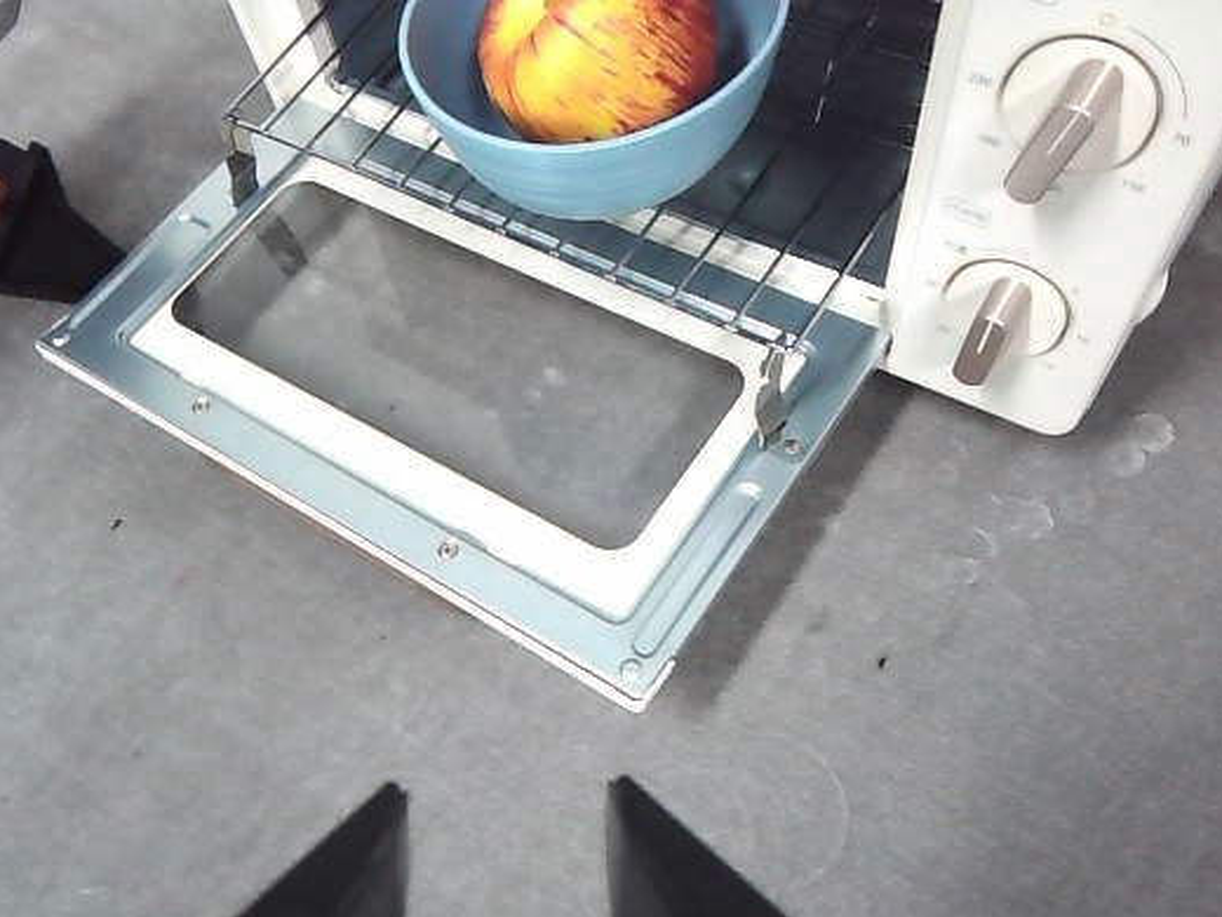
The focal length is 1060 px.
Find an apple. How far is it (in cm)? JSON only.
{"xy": [574, 69], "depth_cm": 30.9}
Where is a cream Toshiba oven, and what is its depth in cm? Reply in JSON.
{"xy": [560, 417], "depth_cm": 42.7}
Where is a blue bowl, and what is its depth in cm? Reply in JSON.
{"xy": [612, 177], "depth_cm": 31.6}
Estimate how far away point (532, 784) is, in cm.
35.9
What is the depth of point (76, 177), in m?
0.543
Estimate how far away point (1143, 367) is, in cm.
39.1
